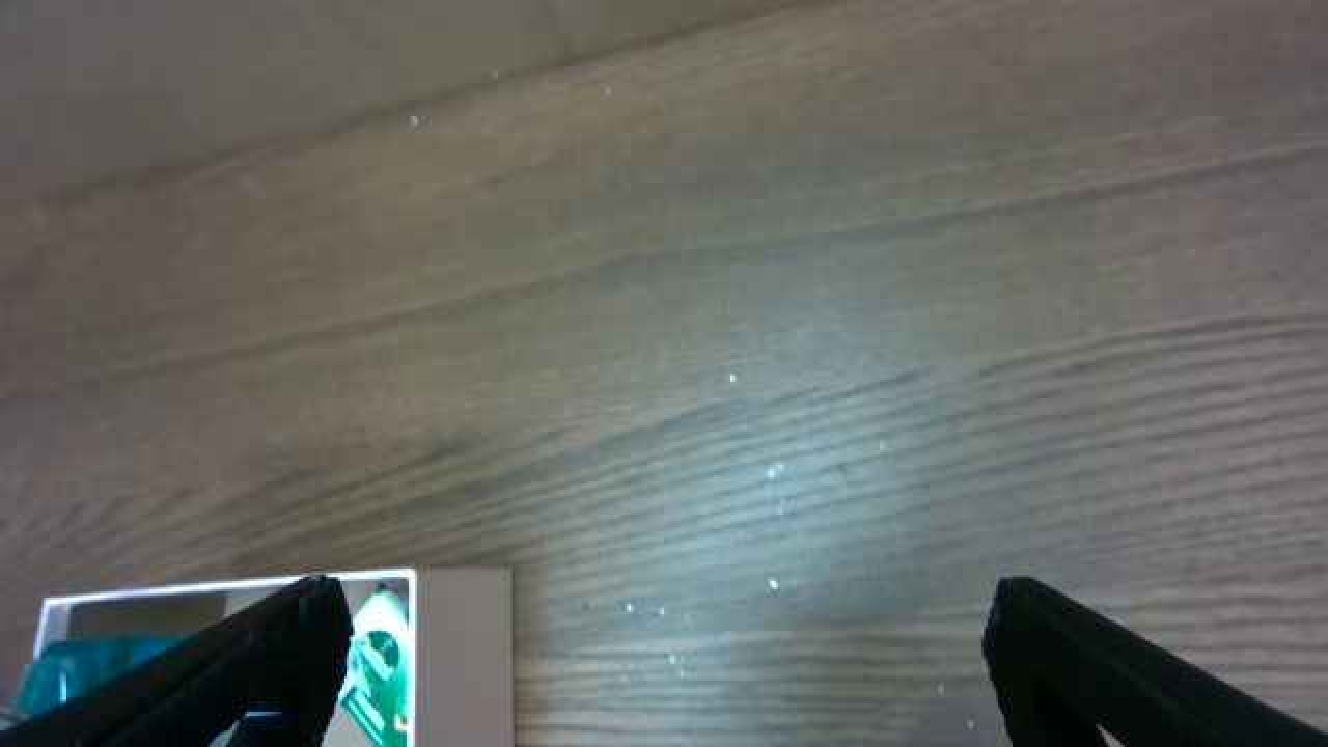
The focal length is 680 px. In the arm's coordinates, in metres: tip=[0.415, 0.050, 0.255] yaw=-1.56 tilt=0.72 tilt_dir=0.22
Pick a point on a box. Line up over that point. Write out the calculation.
Box: at (459, 600)
Going straight down, the gripper lands at: (752, 576)
Gap right in the image: about -0.129 m
Gap up in the image: about -0.012 m
Image right, in the arm's axes = (cos(yaw), sin(yaw)) = (cos(-1.56), sin(-1.56)) = (0.011, -1.000)
Image up, in the arm's axes = (-sin(yaw), cos(yaw)) = (1.000, 0.011)
Move = gap right * image right + gap up * image up = -0.129 * (0.011, -1.000) + (-0.012) * (1.000, 0.011) = (-0.013, 0.129) m
Target = tip + move = (0.415, 0.050) + (-0.013, 0.129) = (0.402, 0.179) m
Distance to move = sqrt((-0.013)^2 + 0.129^2) = 0.130 m
Lined up to begin with (within 0.02 m)? 0.130 >= 0.02, so no
